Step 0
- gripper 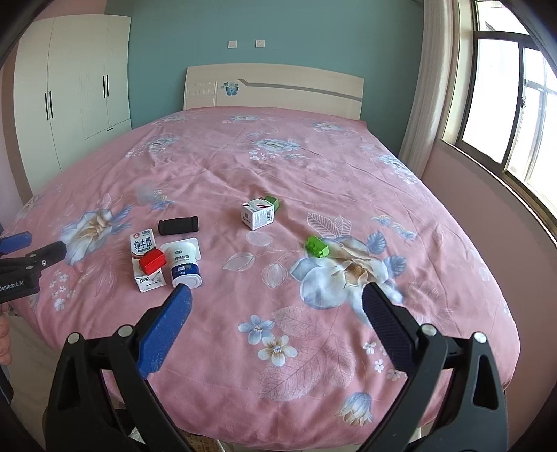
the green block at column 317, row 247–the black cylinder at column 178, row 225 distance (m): 0.280
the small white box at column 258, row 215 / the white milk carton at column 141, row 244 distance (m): 0.239
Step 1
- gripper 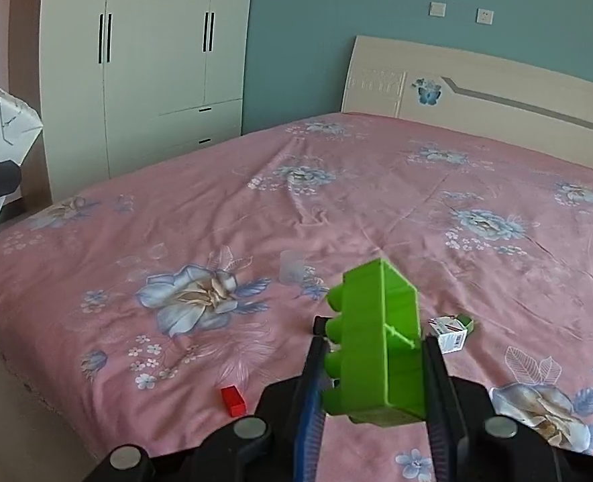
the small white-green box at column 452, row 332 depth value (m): 0.611
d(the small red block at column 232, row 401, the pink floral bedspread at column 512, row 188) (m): 1.338
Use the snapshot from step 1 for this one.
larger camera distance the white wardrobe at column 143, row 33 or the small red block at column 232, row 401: white wardrobe
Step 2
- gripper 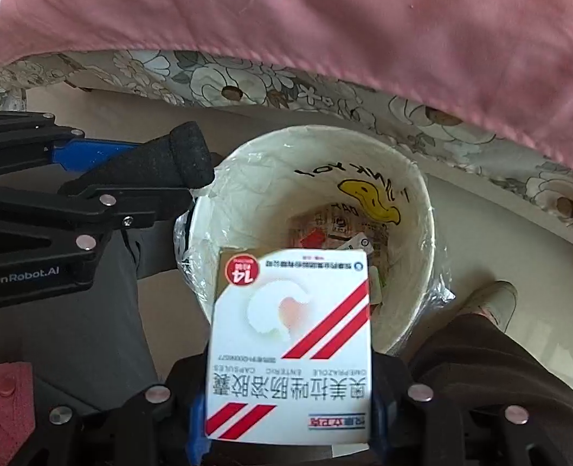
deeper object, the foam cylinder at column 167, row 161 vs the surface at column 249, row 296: foam cylinder at column 167, row 161
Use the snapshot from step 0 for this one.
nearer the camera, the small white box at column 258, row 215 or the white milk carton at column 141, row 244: white milk carton
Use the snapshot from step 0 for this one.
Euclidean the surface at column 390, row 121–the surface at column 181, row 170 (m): 2.108
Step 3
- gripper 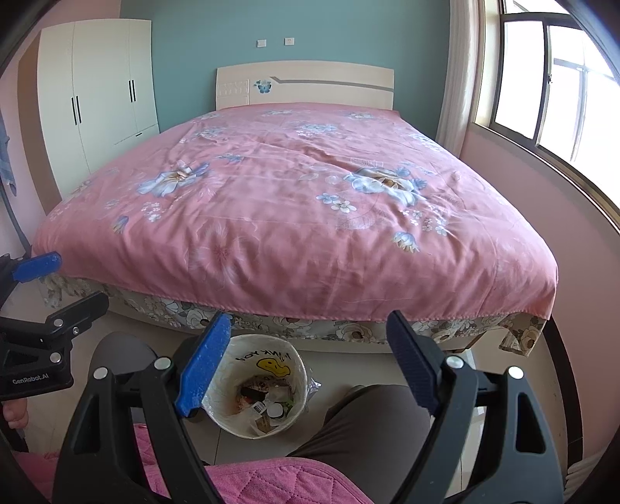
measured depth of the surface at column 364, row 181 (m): 0.568
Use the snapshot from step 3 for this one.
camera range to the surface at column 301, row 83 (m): 1.895
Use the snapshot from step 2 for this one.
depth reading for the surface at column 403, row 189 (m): 0.336
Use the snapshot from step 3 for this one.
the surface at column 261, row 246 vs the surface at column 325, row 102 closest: surface at column 261, row 246
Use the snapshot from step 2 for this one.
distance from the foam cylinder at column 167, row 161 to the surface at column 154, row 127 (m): 0.719
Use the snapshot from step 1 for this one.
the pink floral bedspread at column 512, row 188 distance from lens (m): 1.404
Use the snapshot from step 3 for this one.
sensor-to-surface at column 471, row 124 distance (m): 1.492
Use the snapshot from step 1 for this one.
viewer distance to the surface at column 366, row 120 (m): 2.240
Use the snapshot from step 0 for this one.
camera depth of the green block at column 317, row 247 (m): 0.397
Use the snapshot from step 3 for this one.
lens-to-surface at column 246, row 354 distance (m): 0.576
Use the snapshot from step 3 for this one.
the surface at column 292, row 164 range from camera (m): 0.677
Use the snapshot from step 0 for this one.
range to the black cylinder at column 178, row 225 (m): 0.405
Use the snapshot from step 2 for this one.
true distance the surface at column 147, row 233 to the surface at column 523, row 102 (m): 0.362
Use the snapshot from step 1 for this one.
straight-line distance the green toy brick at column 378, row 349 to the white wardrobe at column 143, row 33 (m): 2.515
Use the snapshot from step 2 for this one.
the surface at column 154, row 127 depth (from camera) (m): 0.765
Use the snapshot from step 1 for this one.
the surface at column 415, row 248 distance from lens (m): 0.938
